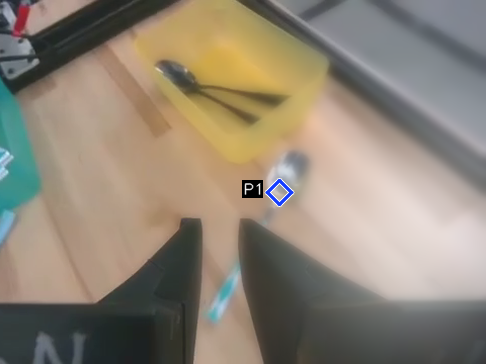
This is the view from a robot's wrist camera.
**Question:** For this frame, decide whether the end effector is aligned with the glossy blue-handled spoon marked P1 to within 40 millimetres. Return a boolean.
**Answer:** false

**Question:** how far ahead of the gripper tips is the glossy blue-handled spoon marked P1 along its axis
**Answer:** The glossy blue-handled spoon marked P1 is 193 millimetres ahead.

